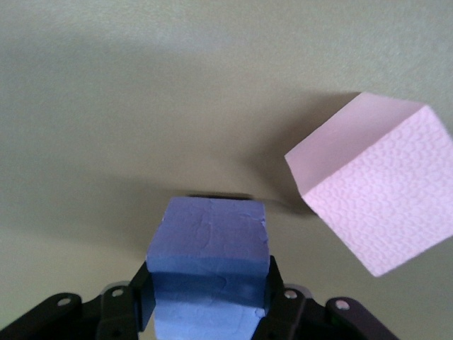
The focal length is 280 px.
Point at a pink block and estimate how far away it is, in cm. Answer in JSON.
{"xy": [374, 188], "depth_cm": 11.6}
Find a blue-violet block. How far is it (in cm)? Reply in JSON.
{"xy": [210, 248], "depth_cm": 13.6}
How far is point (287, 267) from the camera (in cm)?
21.0
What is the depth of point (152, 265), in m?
0.132
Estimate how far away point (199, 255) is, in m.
0.131
